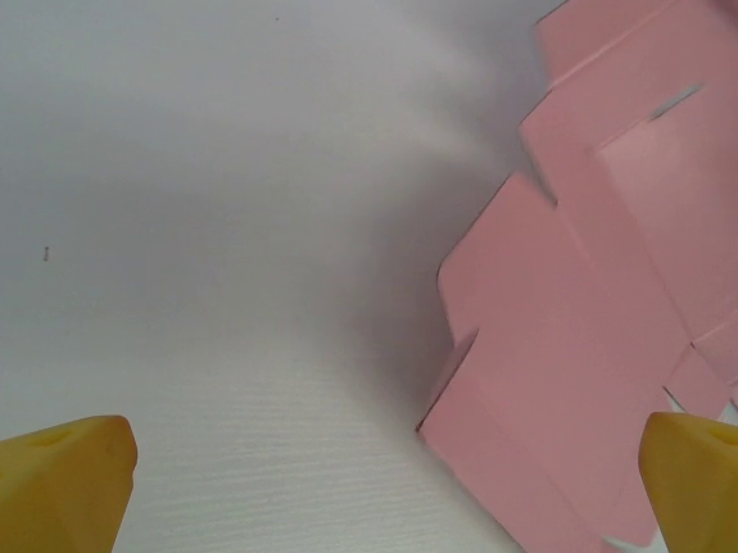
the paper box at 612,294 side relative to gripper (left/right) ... Right
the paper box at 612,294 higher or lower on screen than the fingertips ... Higher
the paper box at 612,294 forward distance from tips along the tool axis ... 176 mm
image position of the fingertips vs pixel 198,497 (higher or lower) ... Higher
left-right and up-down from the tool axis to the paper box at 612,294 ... Right: 132 mm, down: 72 mm
